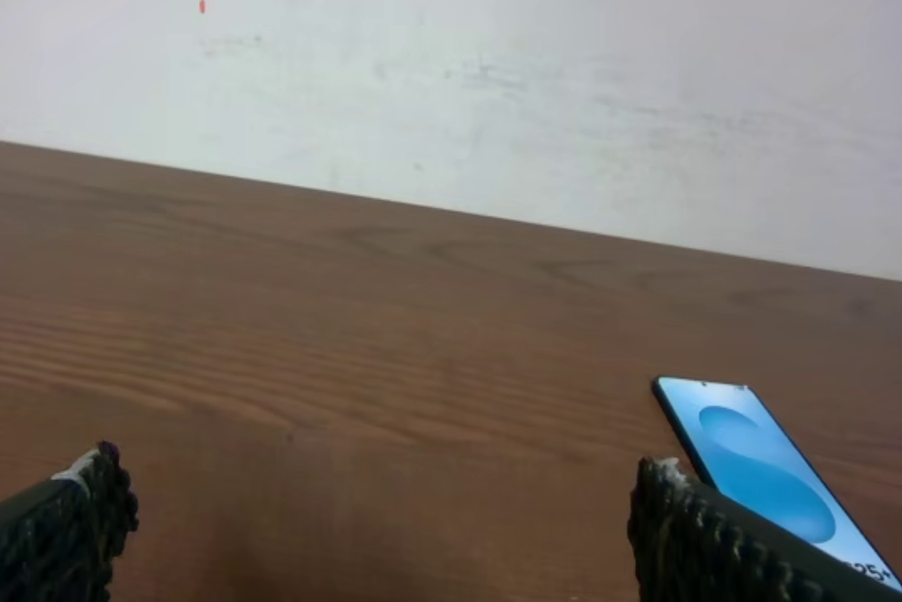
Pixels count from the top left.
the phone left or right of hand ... right
